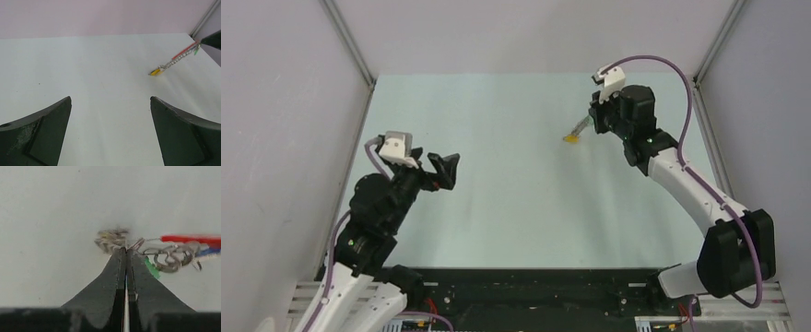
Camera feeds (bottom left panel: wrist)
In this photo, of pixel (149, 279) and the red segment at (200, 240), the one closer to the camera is pixel (149, 279).
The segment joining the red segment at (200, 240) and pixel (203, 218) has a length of 0.031 metres.
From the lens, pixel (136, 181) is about 0.416 metres away.
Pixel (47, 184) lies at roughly 0.414 metres from the camera.
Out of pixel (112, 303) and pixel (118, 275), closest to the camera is pixel (112, 303).
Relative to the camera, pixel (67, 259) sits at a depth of 0.385 metres.
